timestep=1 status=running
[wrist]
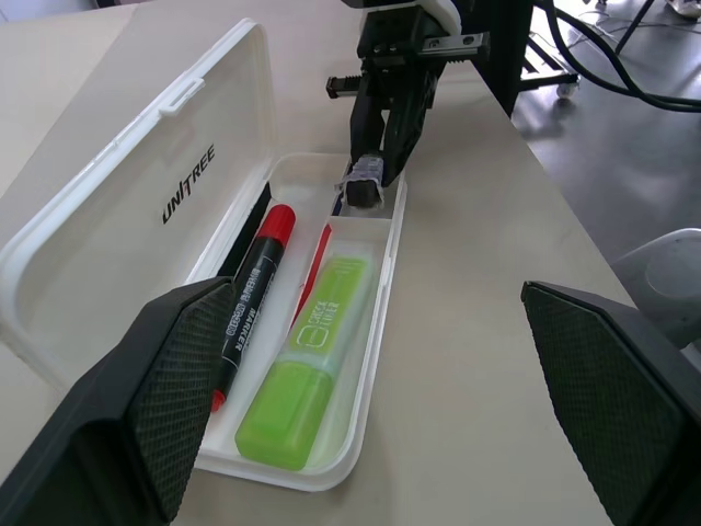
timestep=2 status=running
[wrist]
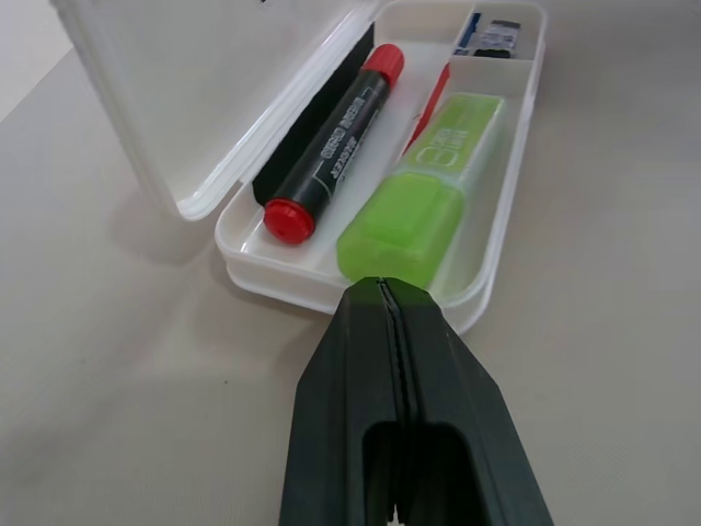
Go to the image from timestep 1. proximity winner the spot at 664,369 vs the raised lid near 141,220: the spot at 664,369
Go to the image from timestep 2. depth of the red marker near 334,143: 15.9 centimetres
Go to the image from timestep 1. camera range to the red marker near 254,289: 21.0 centimetres
